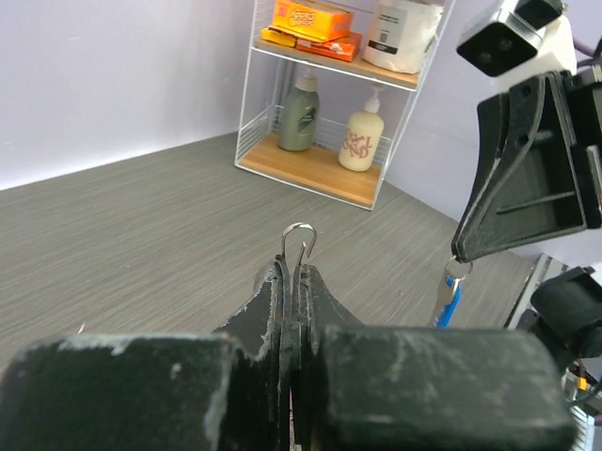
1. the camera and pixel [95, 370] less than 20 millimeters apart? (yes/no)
no
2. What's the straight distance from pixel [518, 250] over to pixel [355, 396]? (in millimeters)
843 millimeters
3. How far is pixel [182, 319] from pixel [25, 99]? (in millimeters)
435 millimeters
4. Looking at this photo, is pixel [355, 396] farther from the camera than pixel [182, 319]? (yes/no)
no
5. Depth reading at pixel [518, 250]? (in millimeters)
751 millimeters
